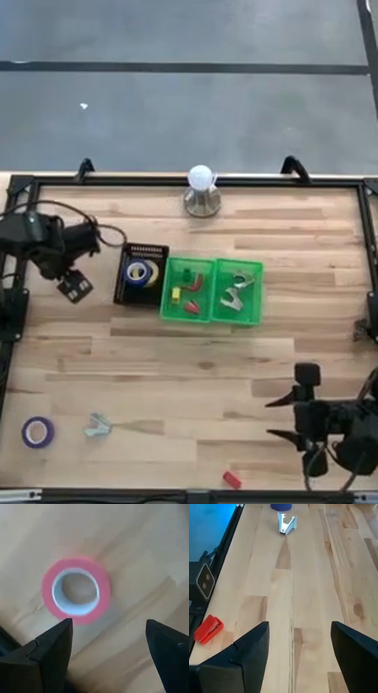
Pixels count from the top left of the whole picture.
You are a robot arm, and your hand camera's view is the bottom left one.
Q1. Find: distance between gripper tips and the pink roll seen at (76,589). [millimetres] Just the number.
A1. 78

